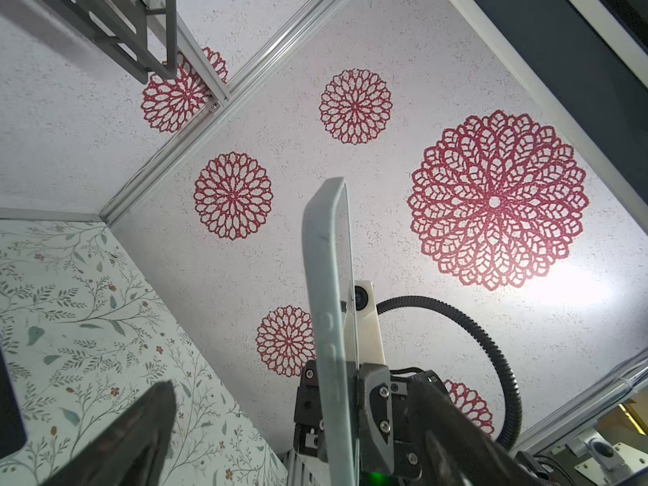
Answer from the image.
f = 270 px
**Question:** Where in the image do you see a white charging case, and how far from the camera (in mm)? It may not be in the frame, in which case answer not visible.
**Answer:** not visible

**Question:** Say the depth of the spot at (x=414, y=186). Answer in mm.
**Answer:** 683 mm

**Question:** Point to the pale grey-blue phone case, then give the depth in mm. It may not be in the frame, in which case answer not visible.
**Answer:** (x=327, y=294), 97 mm

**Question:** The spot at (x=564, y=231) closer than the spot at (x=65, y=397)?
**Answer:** no

